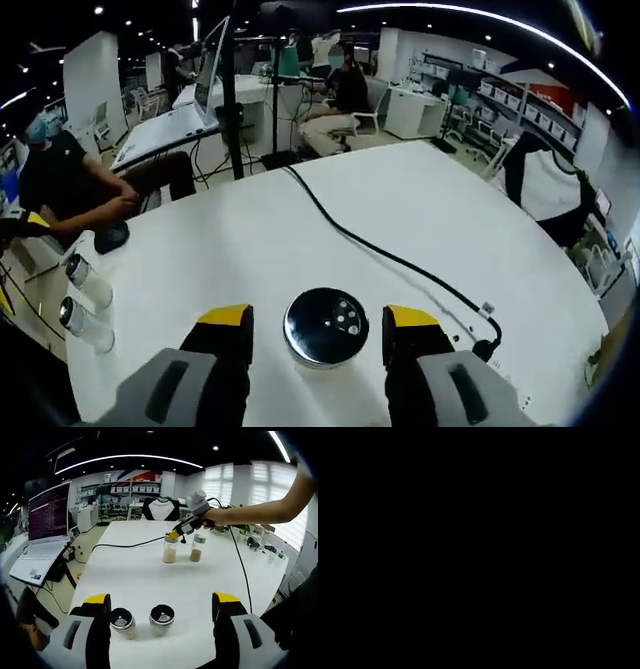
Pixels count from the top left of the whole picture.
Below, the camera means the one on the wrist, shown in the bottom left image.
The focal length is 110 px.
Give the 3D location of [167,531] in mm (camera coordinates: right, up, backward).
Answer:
(43, 152, -859)

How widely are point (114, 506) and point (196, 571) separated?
14.715 feet

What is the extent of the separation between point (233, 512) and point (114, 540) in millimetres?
629

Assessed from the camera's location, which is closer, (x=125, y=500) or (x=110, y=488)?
(x=110, y=488)

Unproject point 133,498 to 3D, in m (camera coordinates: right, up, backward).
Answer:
(-1.229, 2.173, -4.012)

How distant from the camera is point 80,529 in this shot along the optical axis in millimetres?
2510

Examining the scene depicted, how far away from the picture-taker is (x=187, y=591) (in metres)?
0.322

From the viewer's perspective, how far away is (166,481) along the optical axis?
4.351 meters

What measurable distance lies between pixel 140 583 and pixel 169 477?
5380 mm

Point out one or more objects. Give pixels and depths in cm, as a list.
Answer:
- bottle (170, 549): 42.8 cm

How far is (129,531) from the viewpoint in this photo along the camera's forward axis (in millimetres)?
779

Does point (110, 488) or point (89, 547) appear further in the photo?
point (110, 488)

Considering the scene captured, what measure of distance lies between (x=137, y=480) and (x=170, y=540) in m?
4.977

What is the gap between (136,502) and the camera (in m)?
3.219

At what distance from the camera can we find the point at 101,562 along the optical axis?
1.318ft

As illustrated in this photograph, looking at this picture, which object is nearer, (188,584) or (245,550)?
(188,584)

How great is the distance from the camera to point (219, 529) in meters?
1.036

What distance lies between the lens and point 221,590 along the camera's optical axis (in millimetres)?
324
